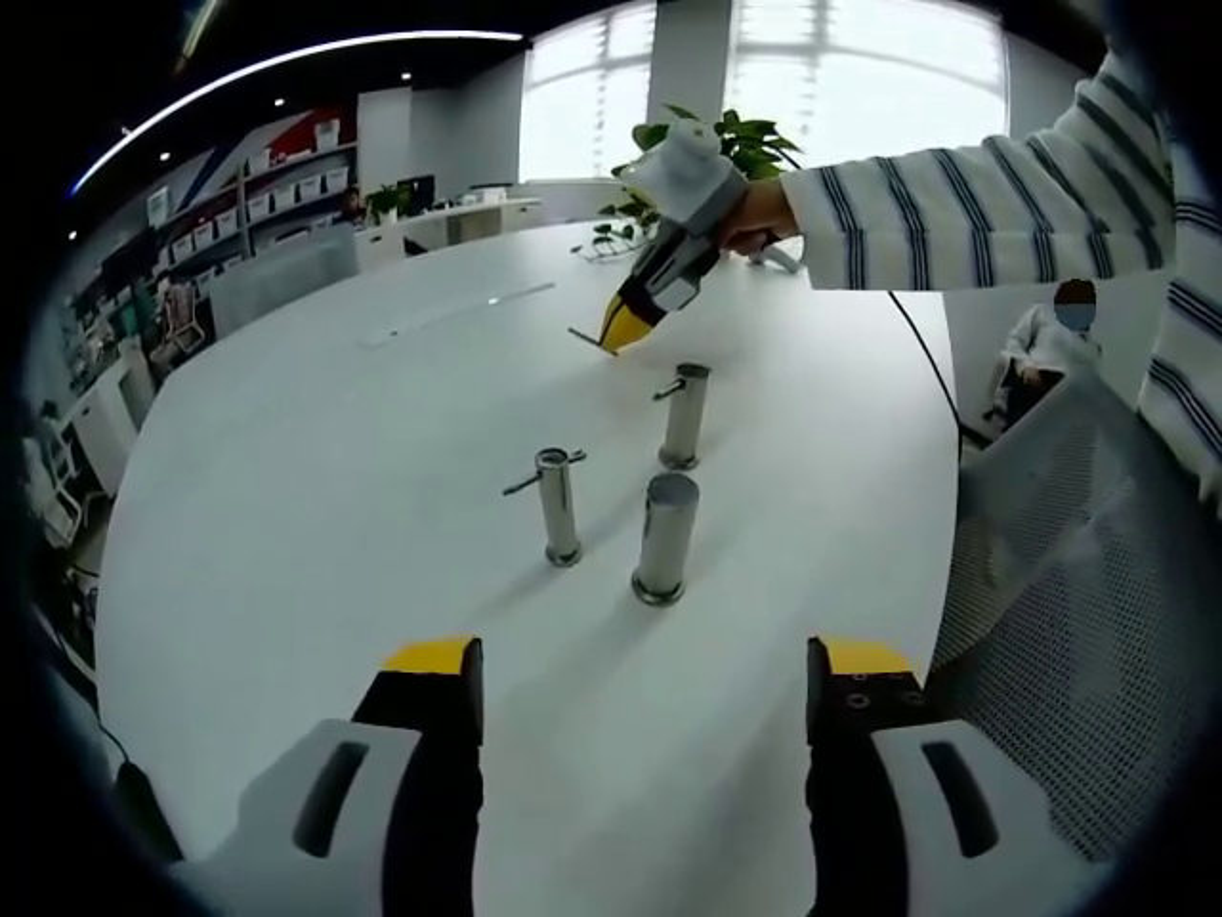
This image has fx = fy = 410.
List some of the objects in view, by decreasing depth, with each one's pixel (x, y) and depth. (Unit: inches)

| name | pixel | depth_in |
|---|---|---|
| black computer monitor | [421, 188] | 96.1 |
| green potted plant | [384, 205] | 84.1 |
| white desk | [382, 245] | 80.4 |
| green potted plant | [757, 148] | 24.6 |
| white desk | [419, 447] | 10.1 |
| silver metal cylinder | [678, 449] | 9.8 |
| silver metal cylinder | [552, 463] | 6.4 |
| silver metal cylinder | [673, 499] | 5.7 |

